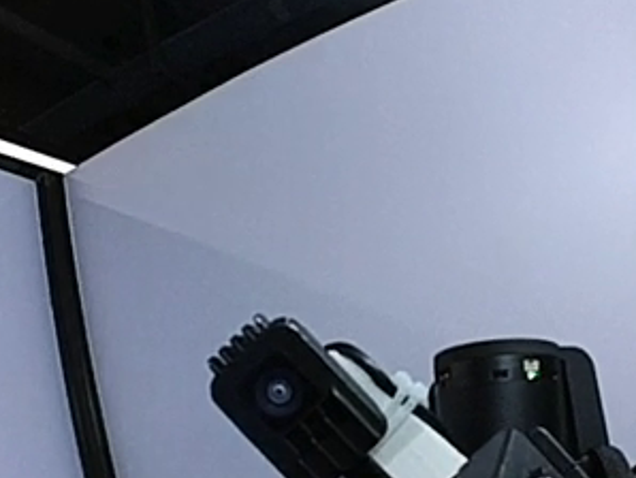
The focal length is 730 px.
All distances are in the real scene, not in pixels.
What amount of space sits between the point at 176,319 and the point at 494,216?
41.0 cm

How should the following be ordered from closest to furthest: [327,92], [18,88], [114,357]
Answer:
[327,92] < [114,357] < [18,88]

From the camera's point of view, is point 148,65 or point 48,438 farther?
point 148,65

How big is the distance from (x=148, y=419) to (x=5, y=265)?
271 millimetres

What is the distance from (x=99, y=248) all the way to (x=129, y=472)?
30.1 centimetres

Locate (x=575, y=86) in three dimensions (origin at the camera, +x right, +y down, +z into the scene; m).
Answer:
(0.260, -0.158, 0.706)

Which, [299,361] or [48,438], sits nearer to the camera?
[299,361]

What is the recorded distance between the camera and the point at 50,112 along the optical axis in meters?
3.287

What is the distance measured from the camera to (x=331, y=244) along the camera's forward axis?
808mm

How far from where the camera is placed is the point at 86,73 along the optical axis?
125.21 inches

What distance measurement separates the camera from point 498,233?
0.723 m

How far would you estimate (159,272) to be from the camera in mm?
916

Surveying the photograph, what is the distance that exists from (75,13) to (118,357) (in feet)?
7.568

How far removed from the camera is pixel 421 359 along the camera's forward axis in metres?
0.741

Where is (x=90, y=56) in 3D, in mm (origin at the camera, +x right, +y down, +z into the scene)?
(-978, -782, 2983)

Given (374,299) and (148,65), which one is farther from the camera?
(148,65)

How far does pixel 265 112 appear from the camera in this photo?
0.874 m

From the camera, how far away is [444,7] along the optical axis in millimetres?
787

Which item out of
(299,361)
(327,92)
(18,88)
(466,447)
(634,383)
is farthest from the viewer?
(18,88)

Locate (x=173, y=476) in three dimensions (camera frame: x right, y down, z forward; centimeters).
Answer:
(-18.2, 29.4, 86.8)

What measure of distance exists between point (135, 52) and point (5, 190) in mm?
2333

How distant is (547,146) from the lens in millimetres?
712

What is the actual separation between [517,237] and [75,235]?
1.990 feet
